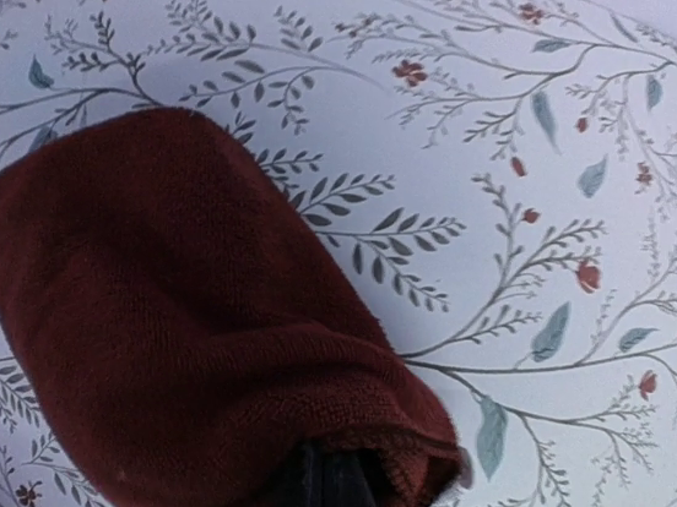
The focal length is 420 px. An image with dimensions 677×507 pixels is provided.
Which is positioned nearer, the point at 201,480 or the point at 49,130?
the point at 201,480

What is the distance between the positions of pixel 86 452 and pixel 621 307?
0.233 metres

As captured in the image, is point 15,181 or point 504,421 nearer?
point 15,181

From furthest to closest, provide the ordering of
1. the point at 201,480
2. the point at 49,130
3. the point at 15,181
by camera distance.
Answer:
the point at 49,130 → the point at 15,181 → the point at 201,480

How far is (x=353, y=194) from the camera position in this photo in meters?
0.169

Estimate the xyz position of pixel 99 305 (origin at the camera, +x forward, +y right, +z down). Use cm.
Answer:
(11.2, -7.2, 1.6)

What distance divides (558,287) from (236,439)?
152 mm

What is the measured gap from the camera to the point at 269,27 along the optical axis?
17.5cm

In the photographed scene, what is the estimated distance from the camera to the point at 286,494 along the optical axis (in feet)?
0.229

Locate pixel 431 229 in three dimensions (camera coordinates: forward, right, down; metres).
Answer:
(0.171, 0.038, -0.010)

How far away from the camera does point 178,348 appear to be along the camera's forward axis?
0.350 feet

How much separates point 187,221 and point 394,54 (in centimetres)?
12.2

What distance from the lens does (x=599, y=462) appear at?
0.545 ft

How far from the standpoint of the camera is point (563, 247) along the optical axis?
176mm

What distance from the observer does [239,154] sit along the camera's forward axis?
15.6cm

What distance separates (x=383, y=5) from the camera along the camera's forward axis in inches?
7.19

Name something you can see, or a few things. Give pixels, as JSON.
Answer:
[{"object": "red towel", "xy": [190, 326]}]

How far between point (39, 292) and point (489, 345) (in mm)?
175
